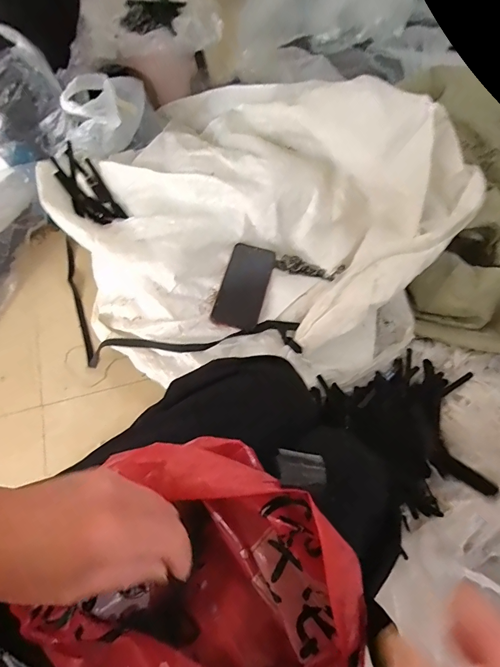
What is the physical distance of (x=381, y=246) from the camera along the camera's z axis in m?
0.585

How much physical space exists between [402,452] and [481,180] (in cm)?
44.2

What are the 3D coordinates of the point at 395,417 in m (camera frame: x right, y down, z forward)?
(0.235, 0.135, 0.616)

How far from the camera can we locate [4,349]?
76.3 cm

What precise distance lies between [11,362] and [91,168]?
15.99 inches

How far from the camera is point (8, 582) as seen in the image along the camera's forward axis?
18.0 centimetres

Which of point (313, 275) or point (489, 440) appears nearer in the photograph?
point (489, 440)

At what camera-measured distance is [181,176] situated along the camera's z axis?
67.3cm

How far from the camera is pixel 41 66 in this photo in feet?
2.232

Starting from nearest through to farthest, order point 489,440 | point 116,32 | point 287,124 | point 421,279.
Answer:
point 489,440 → point 421,279 → point 287,124 → point 116,32

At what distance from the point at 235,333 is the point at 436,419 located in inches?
13.62

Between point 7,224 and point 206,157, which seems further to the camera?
point 7,224

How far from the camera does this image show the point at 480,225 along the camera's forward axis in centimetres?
60.2

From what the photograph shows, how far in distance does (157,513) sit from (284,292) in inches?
18.76

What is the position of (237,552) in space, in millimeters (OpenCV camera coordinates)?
(-9, 157, 276)

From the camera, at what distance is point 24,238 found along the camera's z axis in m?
0.828

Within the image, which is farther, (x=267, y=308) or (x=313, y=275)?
(x=313, y=275)

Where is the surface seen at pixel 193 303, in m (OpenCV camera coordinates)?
(-0.094, -0.049, 0.629)

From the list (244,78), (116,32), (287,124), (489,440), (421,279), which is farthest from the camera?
(244,78)

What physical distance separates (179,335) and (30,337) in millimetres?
371

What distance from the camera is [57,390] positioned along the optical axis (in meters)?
0.729

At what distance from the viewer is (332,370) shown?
0.631 m

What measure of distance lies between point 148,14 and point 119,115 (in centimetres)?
31.4
